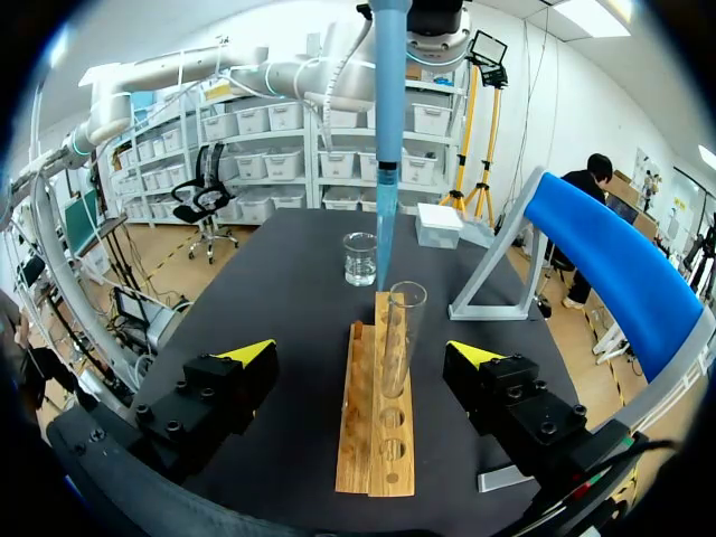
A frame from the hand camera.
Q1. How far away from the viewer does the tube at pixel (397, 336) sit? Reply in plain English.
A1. 0.5 ft or so.

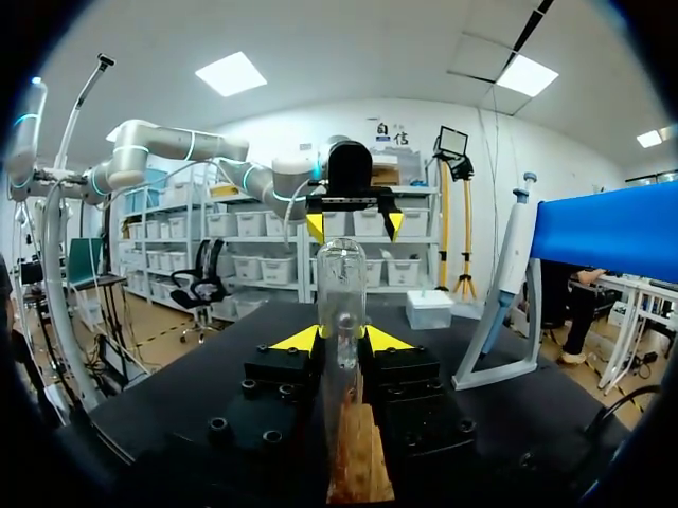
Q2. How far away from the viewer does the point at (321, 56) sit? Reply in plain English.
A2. 5.0 ft or so.

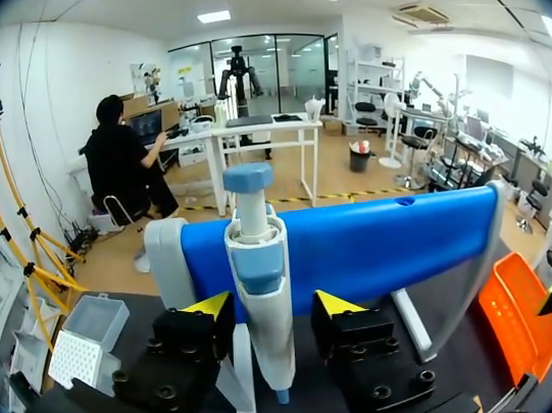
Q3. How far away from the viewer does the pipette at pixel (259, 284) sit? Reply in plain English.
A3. 0.2 ft or so.

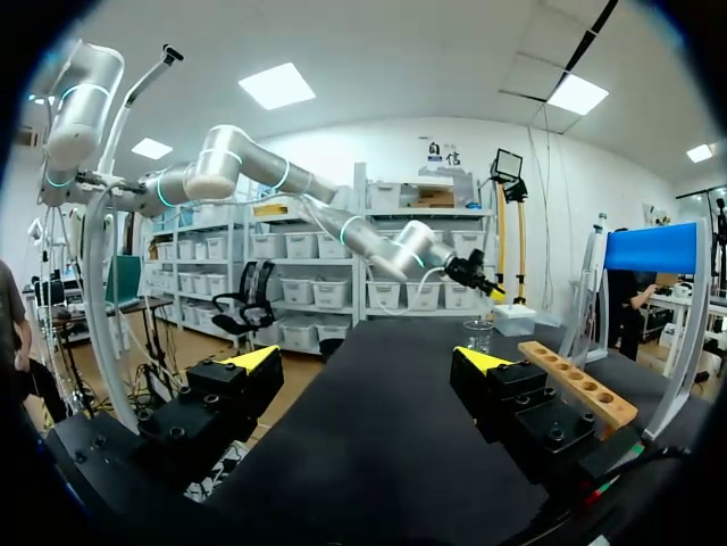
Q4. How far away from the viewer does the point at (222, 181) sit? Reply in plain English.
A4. 1.5 ft or so.

